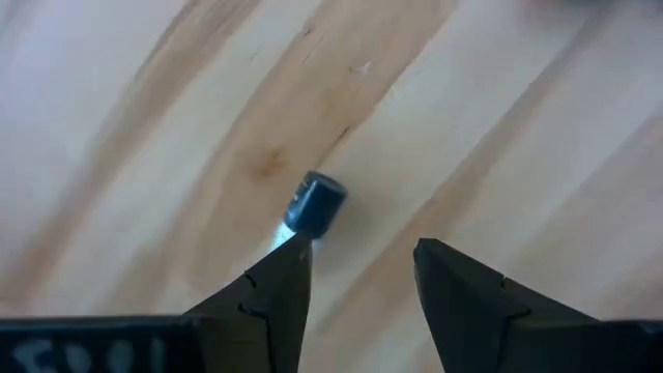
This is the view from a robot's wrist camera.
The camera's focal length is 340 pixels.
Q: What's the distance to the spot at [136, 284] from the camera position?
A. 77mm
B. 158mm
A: B. 158mm
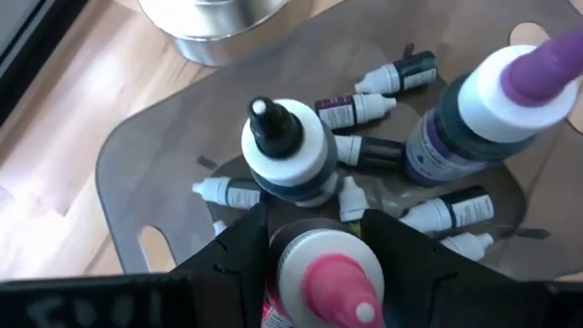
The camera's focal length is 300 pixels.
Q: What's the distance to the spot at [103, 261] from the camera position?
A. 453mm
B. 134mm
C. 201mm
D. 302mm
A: C. 201mm
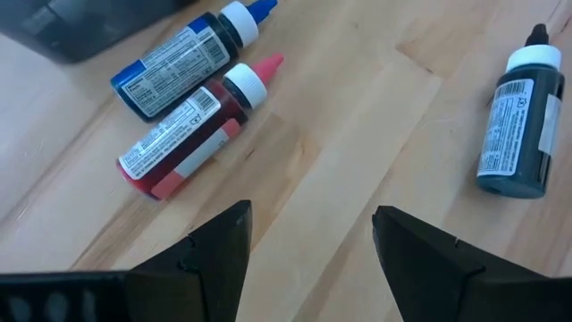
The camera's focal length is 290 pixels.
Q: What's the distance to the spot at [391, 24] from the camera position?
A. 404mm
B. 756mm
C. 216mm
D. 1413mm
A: C. 216mm
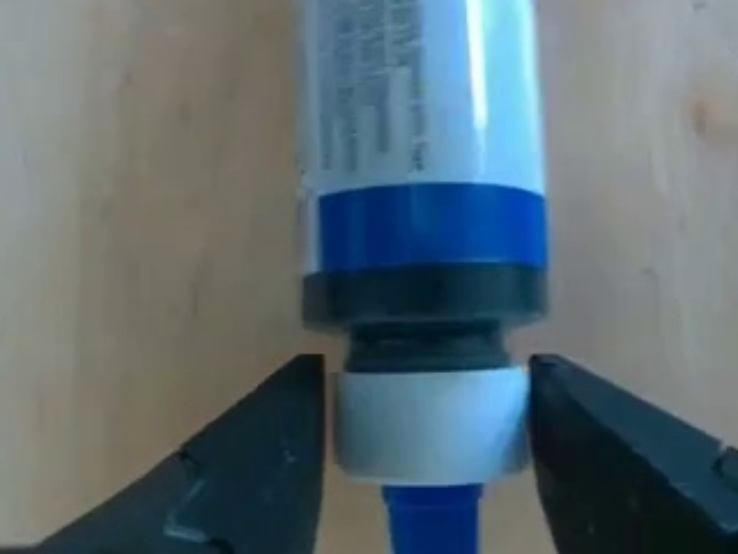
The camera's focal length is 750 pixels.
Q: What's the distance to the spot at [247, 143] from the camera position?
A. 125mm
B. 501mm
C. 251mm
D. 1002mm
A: A. 125mm
